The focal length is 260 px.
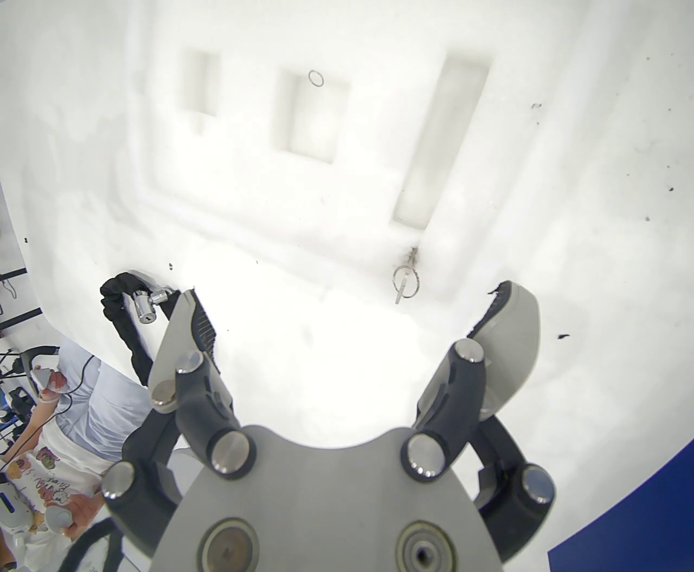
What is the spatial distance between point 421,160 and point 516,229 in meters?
0.085

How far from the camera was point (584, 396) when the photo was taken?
196 mm

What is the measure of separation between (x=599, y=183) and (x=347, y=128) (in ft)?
0.523

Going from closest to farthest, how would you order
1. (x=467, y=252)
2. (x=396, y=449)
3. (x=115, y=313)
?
(x=396, y=449) < (x=467, y=252) < (x=115, y=313)

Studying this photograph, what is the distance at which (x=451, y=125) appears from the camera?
0.455ft

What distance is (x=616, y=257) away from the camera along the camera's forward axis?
156 mm

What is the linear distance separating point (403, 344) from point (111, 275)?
0.424 metres

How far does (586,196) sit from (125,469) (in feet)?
0.820

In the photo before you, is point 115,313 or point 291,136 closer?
point 291,136

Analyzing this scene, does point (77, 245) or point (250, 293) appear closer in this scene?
point (250, 293)

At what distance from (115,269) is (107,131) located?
0.621 feet

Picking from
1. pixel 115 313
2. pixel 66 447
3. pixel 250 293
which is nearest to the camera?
pixel 250 293

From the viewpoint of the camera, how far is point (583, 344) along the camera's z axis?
0.601 ft

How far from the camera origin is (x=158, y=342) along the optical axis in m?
0.393

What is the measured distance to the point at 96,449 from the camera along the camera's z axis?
723 millimetres

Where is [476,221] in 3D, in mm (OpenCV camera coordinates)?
(82, -33, 153)

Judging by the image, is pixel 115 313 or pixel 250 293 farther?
pixel 115 313

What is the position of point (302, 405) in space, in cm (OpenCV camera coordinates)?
(-4.8, 16.2, 32.2)

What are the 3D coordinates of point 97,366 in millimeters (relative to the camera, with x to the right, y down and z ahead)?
(-702, 259, 708)

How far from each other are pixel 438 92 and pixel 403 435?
0.162 meters

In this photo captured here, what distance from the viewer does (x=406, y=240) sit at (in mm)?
171

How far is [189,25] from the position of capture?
0.167m

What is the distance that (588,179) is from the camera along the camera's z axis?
0.483 feet
